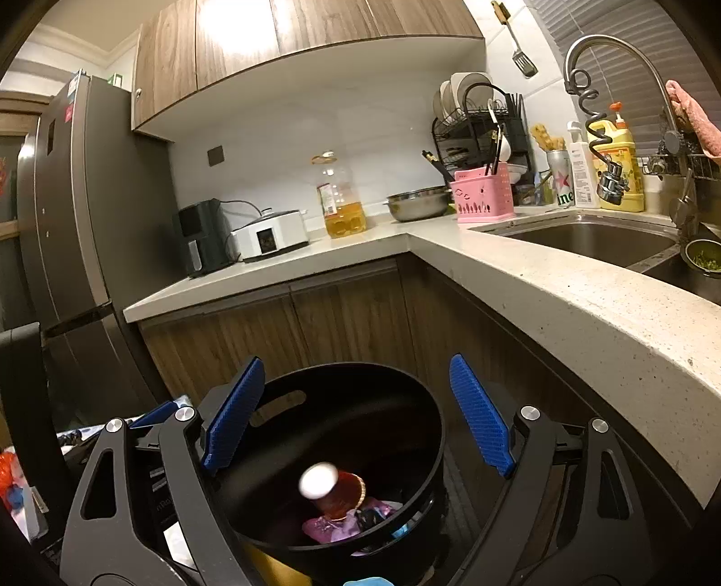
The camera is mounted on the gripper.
What's the distance to point (193, 85) from the camera position? Answer: About 26.9 in.
Estimate the real-world distance between point (271, 488) and point (497, 268). Answer: About 14.0 in.
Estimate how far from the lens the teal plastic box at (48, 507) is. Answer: Not in this picture.
What's the distance from my viewpoint to the L-shaped countertop at (565, 292)? Answer: About 5.9 in.
Where in the image do you see a sink, and how far from the camera (in inches)? Answer: (587, 238), 19.3 in
